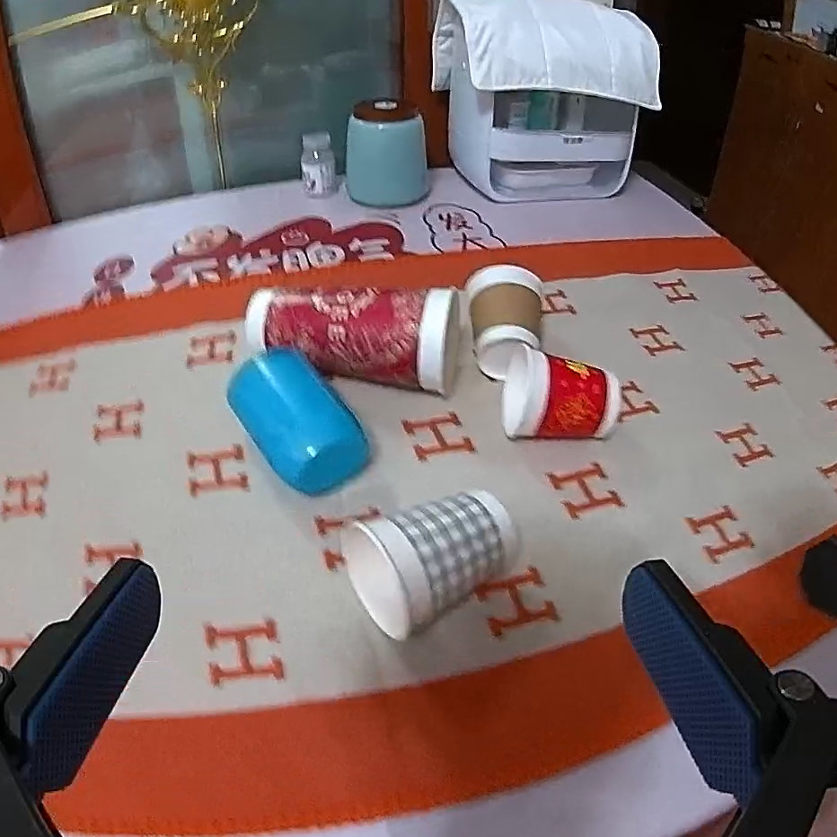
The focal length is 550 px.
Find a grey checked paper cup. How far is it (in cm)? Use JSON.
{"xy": [415, 563], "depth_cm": 28.4}
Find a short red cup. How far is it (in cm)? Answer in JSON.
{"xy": [555, 397], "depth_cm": 38.6}
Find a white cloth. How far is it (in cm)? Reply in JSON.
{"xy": [520, 37], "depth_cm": 55.7}
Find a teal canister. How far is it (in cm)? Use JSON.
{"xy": [385, 171], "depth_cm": 68.8}
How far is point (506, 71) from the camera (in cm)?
57.5
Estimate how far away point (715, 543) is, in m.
0.352
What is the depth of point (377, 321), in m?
0.423
